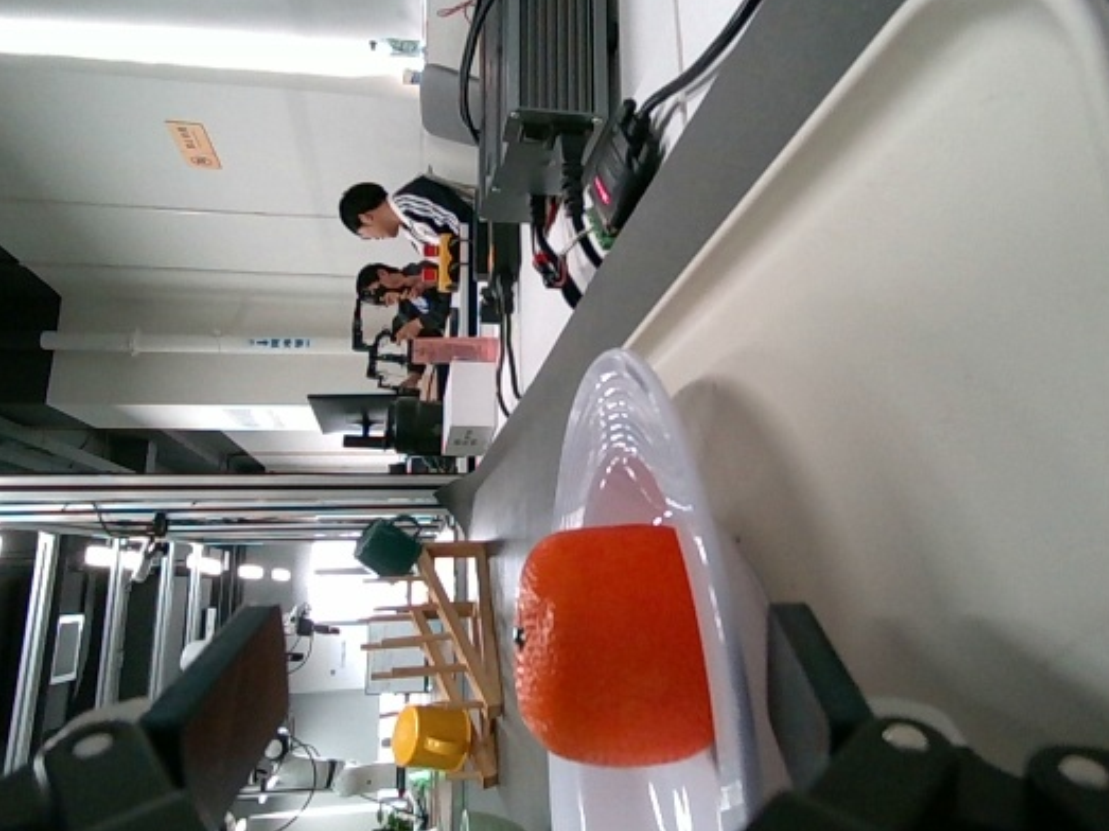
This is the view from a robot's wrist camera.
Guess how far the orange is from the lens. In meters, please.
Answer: 0.216
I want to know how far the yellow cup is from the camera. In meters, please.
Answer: 0.906
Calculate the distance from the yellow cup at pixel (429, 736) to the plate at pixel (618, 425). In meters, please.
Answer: 0.774
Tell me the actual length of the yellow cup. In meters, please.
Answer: 0.088
